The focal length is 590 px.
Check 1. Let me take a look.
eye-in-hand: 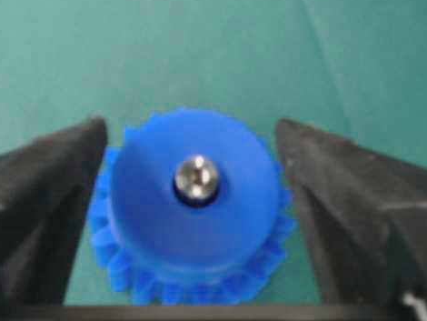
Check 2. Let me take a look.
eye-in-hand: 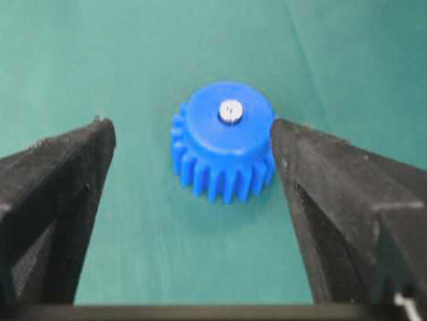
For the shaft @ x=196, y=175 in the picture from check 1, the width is 1.4 cm.
